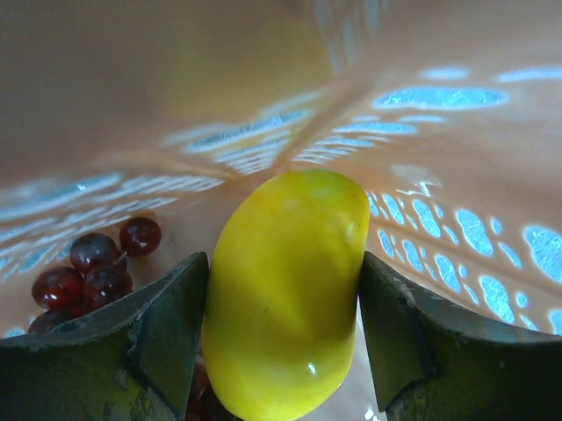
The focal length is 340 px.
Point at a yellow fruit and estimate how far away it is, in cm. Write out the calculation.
Position in the image: (279, 322)
Edges: (208, 286), (356, 303)
Size in pixels = √((356 − 208)² + (303 − 286)²) = 149 px
Actual size ≈ 5.6 cm
Depth = focal length × actual size / size in pixels = 340 × 5.6 / 149 = 12.8 cm
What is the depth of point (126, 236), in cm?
15.1
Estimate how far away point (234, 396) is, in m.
0.123
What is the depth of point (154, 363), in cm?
8.5
